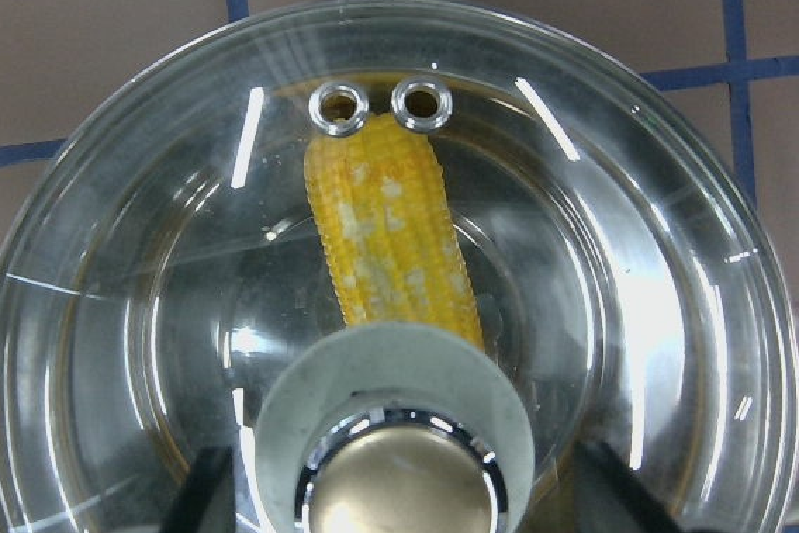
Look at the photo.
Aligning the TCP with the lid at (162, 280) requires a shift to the left.
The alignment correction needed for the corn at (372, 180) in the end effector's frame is 1 centimeter left and 7 centimeters up.
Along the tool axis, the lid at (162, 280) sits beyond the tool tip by 9 centimeters.
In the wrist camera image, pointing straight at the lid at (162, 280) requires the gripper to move up.
